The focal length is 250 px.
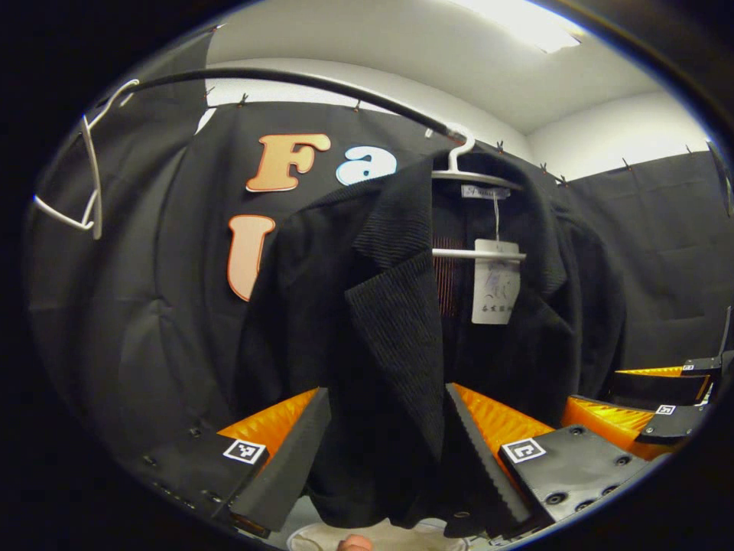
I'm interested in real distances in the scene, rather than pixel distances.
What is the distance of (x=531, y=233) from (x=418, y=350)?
6.08 inches

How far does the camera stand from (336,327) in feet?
0.647

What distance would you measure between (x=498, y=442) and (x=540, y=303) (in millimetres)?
135

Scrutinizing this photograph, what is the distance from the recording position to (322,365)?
195 millimetres

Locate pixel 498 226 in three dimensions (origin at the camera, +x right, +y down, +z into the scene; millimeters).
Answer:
(135, -59, 222)

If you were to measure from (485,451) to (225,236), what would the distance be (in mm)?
864

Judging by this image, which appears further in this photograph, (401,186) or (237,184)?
(237,184)

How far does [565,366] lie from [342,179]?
33.26 inches

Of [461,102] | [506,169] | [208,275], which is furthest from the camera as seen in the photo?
[461,102]

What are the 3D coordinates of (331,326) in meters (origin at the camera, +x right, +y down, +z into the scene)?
(-0.030, 0.048, 0.199)

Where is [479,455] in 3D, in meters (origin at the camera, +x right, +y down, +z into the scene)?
(0.040, 0.076, 0.060)

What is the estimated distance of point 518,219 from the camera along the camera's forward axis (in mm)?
210

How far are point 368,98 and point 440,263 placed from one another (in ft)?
0.717

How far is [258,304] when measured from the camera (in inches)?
8.90

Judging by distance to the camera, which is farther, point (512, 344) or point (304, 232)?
point (304, 232)

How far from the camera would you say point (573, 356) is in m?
0.134

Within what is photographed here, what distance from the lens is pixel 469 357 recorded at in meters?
0.204

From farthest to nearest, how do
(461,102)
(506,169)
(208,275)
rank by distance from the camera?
(461,102)
(208,275)
(506,169)

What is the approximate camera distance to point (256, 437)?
7.6 centimetres

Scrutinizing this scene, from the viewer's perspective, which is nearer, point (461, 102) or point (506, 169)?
point (506, 169)

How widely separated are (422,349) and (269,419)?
0.407 ft

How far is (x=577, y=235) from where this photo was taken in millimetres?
178

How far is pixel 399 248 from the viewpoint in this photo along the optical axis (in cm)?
19.7
